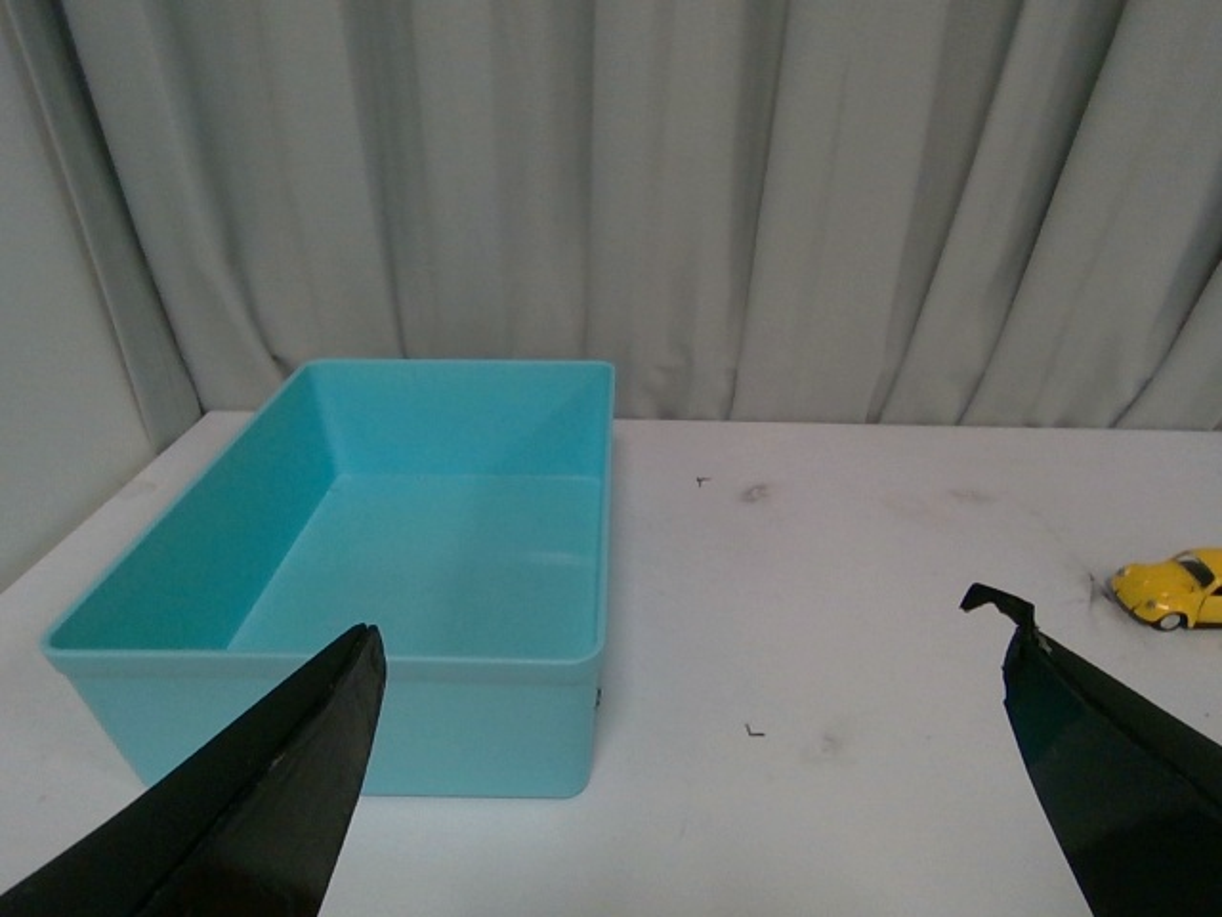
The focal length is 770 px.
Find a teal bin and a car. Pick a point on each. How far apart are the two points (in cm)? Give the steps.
Teal bin: at (417, 497), depth ~ 59.9 cm
Car: at (1173, 593), depth ~ 46.1 cm
Difference across the image ~ 49.8 cm
Depth difference = 59.9 - 46.1 = 13.8 cm
Straight-line distance = sqrt(difference across the image**2 + depth difference**2) = sqrt(49.8**2 + 13.8**2) = 51.7 cm
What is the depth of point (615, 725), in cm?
40.9
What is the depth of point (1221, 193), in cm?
55.8
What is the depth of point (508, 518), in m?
0.570
